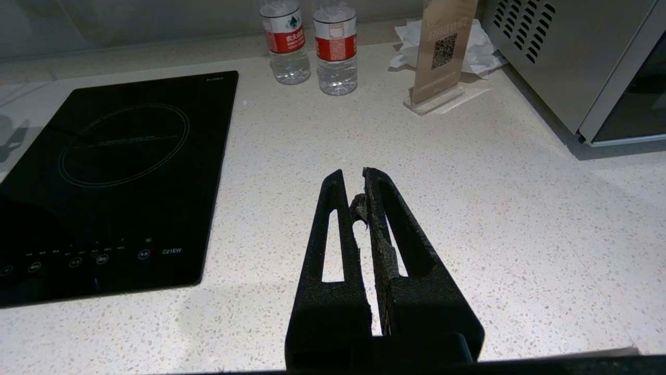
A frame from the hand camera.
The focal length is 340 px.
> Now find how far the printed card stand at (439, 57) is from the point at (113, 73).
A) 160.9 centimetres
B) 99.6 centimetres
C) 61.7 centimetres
C
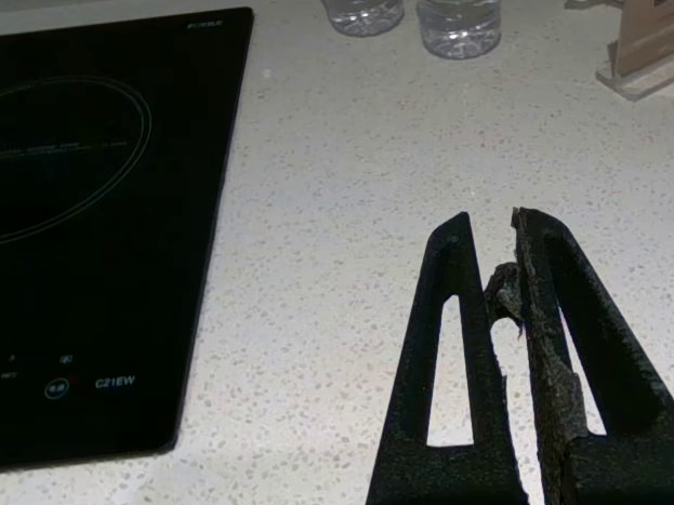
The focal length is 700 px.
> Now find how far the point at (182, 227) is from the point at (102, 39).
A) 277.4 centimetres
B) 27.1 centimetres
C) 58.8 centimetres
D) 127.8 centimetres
B
